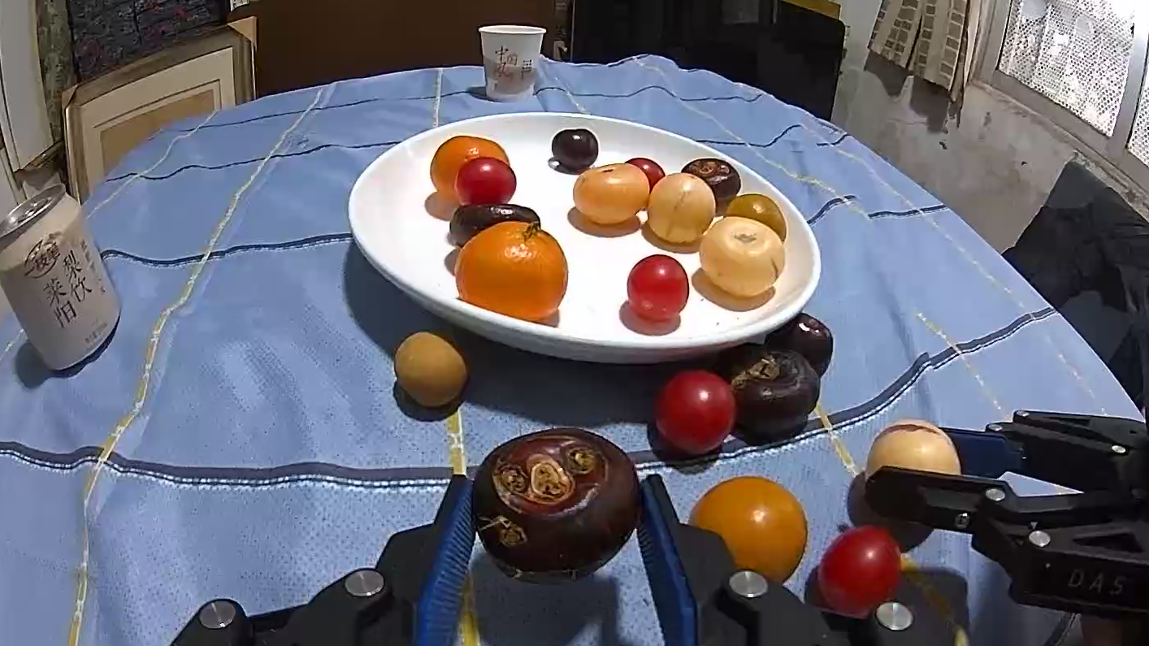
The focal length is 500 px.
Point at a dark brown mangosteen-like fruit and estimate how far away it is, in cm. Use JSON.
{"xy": [556, 502], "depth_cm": 10.7}
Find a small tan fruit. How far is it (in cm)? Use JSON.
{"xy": [430, 370], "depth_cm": 17.7}
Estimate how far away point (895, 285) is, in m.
0.289
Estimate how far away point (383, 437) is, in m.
0.177
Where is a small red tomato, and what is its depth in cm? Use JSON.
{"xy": [859, 569], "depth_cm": 12.3}
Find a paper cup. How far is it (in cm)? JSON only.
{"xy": [511, 61], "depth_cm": 46.1}
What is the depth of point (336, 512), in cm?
15.3
